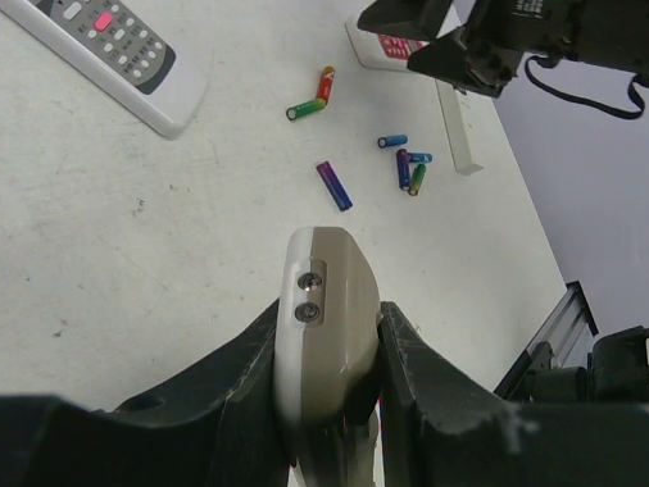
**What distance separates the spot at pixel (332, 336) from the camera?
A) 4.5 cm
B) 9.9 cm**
B)

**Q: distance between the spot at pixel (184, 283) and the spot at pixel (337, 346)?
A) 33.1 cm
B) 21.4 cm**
B)

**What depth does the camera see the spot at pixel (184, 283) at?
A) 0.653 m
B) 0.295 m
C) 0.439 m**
B)

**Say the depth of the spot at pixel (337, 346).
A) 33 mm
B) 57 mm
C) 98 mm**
C)

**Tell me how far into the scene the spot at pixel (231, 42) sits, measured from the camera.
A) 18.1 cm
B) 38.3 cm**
B)

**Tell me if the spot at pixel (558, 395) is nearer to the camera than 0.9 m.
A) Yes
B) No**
A)

